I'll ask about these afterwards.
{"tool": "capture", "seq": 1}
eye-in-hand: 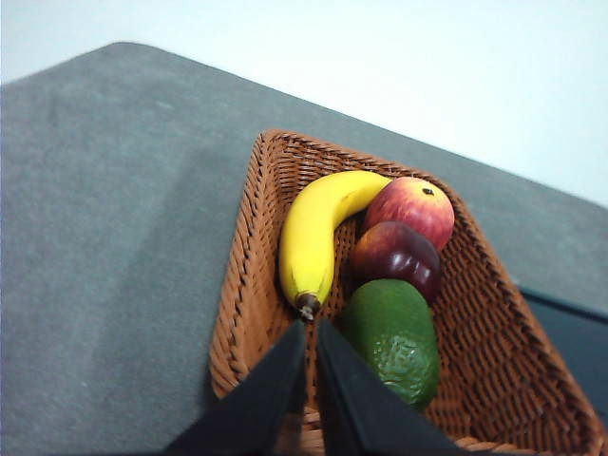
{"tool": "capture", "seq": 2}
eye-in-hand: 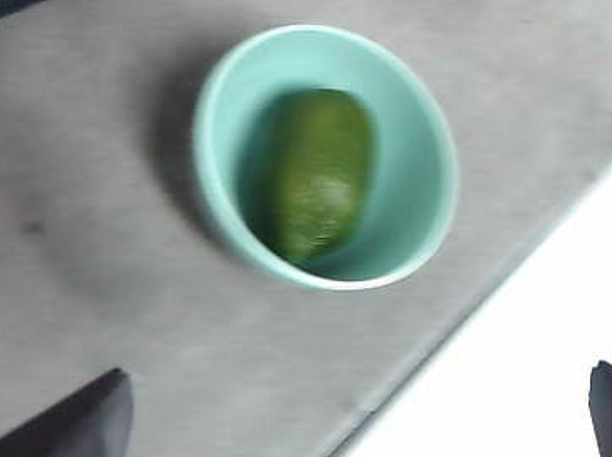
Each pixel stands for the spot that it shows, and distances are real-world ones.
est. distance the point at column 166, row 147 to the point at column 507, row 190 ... 19.8cm.
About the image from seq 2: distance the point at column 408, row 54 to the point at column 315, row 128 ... 12.6cm.
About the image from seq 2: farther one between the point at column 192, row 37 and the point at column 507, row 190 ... The point at column 507, row 190.
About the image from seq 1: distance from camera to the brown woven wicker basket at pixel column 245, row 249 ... 23.7cm.
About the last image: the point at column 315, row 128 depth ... 33.0cm.
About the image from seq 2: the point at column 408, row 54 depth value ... 42.9cm.
